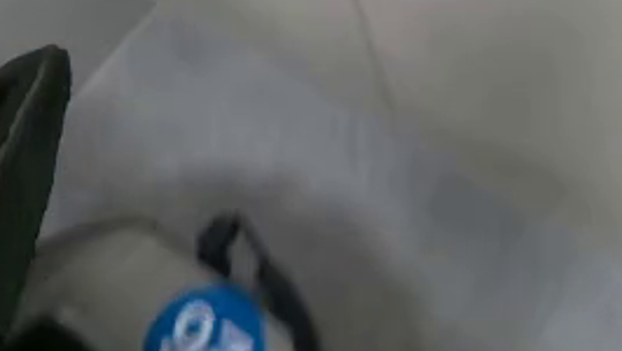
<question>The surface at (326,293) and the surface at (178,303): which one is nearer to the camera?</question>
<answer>the surface at (178,303)</answer>
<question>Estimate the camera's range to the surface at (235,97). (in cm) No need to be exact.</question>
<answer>91 centimeters</answer>
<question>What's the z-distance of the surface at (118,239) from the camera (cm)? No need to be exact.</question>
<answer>74 centimeters</answer>
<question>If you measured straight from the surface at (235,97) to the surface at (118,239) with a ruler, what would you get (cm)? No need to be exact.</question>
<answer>25 centimeters</answer>
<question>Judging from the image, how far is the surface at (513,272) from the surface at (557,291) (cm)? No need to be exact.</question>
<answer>4 centimeters</answer>
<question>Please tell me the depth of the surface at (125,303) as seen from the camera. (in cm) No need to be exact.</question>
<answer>71 centimeters</answer>
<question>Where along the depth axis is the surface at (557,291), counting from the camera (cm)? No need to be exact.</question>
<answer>74 centimeters</answer>
